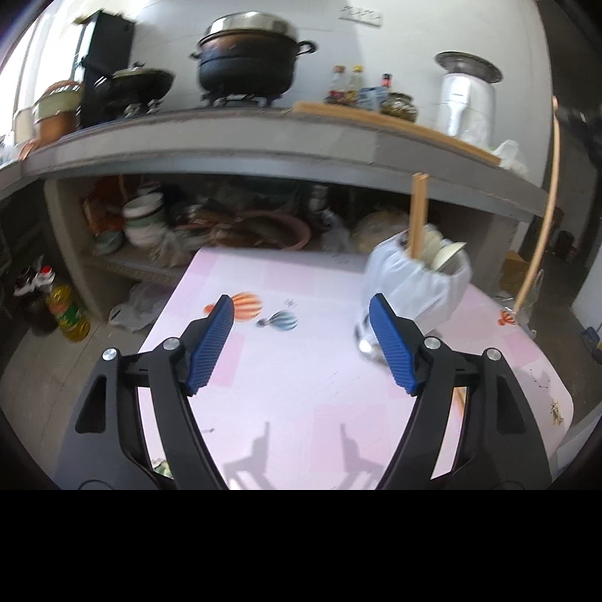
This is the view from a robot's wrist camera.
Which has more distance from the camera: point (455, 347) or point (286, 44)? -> point (286, 44)
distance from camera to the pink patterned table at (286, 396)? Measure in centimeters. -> 23.6
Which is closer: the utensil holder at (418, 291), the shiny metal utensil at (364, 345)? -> utensil holder
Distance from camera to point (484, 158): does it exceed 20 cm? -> Yes
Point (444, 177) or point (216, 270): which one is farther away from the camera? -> point (216, 270)
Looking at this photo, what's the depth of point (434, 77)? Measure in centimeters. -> 67.3
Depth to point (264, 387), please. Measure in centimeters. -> 24.4
